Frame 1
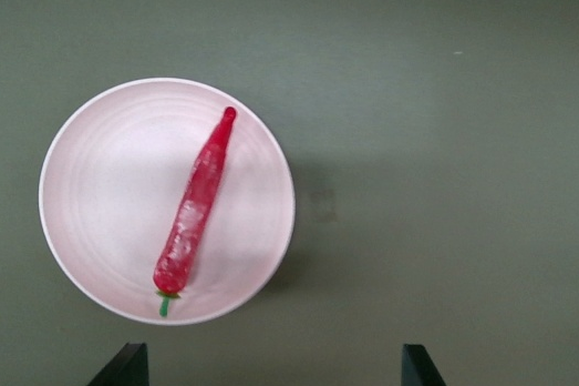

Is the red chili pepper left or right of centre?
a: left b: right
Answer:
a
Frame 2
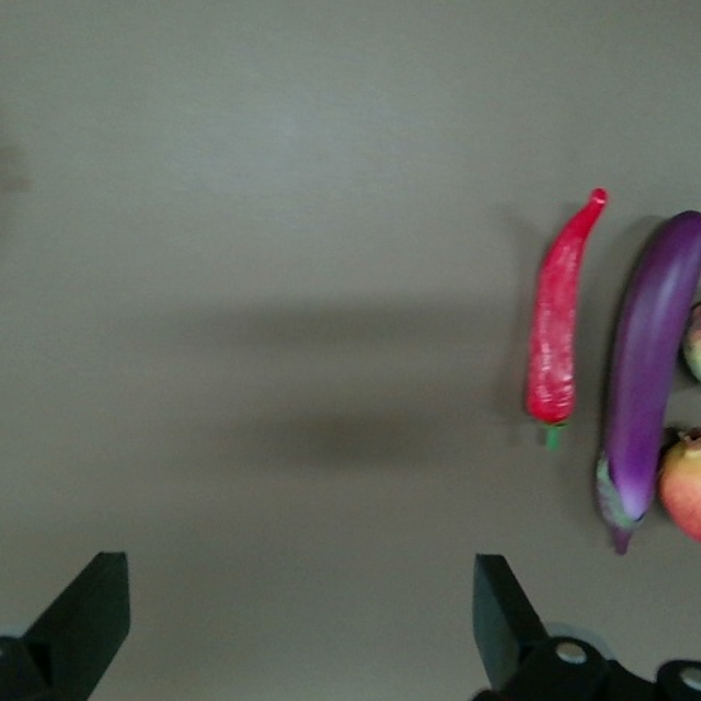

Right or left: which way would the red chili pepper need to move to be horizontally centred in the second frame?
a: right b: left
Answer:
b
